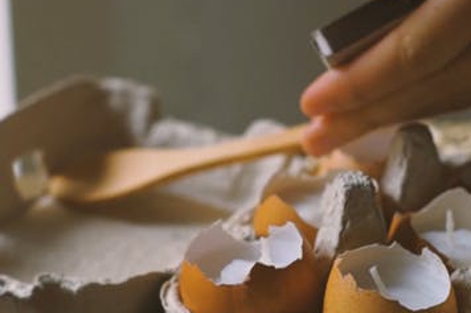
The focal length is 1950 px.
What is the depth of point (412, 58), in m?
0.665
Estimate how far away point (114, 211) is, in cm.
73.9
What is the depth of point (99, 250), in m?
0.706
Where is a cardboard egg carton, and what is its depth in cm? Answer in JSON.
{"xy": [360, 225], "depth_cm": 62.0}
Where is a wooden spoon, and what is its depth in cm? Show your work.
Location: (160, 164)
Edge pixels: (49, 188), (300, 135)
Apparent size = √((300 − 49)² + (188 − 135)²) = 257 px
Real size ≈ 9.8 cm
Depth = focal length × real size ÷ apparent size = 1950 × 9.8 ÷ 257 = 74.4 cm
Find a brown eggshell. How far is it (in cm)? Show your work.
Location: (254, 291)
Edge pixels: (181, 297), (323, 284)
Apparent size = √((323 − 181)² + (297 − 284)²) = 143 px
Real size ≈ 4.4 cm
Depth = focal length × real size ÷ apparent size = 1950 × 4.4 ÷ 143 = 60.0 cm
